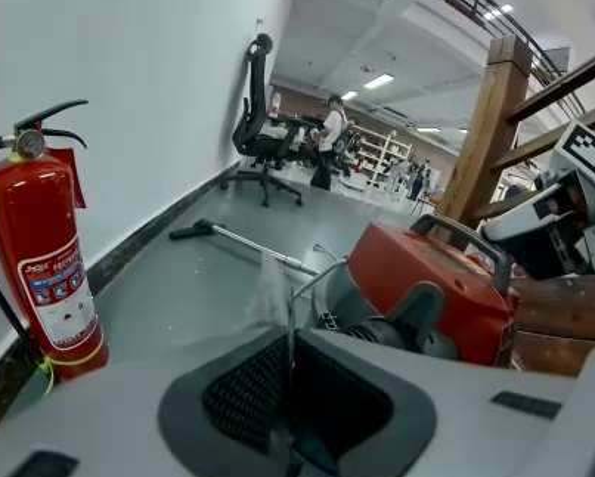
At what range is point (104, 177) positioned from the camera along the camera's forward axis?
43.1 cm

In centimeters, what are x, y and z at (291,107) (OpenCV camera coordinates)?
(-13.5, -337.7, 516.1)

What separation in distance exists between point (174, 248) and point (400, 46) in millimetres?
4314

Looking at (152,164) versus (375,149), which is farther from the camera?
(375,149)

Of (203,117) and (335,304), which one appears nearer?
(335,304)

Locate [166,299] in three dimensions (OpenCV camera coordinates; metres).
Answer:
(-0.375, 0.179, 0.575)

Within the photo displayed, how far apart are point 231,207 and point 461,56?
11.602ft

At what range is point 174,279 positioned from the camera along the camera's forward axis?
651mm

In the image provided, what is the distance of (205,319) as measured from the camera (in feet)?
1.862

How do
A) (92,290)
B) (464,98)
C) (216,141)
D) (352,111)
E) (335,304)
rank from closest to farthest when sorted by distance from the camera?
(335,304) < (92,290) < (216,141) < (464,98) < (352,111)

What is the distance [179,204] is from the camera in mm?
964

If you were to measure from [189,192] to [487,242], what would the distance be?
3.899 ft

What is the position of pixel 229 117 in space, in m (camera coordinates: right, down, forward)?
(-0.491, -0.878, 1.439)

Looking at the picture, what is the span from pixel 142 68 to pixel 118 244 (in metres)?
0.501

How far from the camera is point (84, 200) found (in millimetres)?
383

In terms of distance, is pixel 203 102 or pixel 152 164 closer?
pixel 152 164

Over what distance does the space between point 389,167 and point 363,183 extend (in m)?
0.780

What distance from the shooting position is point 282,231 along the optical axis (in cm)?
126.0

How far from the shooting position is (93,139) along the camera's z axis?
1.159 feet

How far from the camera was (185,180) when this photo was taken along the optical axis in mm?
1001

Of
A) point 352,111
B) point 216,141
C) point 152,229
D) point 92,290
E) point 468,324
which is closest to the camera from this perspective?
point 468,324

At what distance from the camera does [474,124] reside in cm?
78.1

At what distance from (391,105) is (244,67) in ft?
15.937
